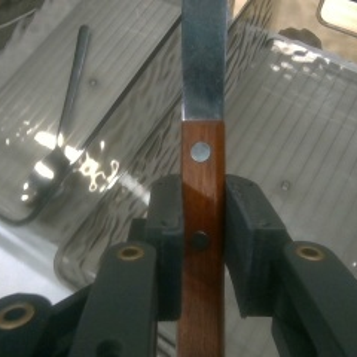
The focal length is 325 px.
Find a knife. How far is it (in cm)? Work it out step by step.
Location: (201, 179)
Edges: (182, 178), (225, 178)
Size in pixels = 225 - 182 = 43 px
Actual size ≈ 1.1 cm
Distance from the camera = focal length · actual size / size in pixels = 325 · 1.1 / 43 = 8.3 cm
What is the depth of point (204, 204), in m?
0.085
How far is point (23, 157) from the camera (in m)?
0.260
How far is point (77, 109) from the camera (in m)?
0.275
